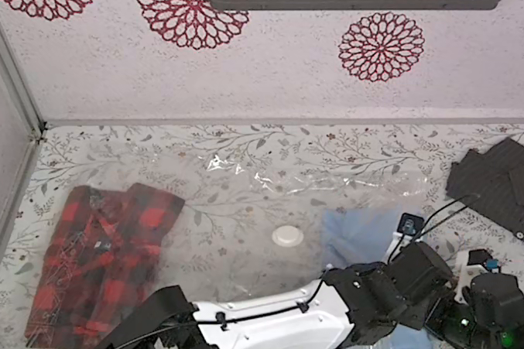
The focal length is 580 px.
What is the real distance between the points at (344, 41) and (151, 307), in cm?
77.5
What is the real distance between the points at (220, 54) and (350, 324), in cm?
71.0
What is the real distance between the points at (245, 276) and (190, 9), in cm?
50.2
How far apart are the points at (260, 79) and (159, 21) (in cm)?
23.4
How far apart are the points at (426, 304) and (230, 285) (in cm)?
36.4
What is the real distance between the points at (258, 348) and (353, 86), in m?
0.797
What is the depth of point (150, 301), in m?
0.510
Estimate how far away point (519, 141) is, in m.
1.205
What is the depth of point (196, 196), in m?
1.115
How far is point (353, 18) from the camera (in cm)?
109.4
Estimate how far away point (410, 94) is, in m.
1.238
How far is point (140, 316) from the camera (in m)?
0.508
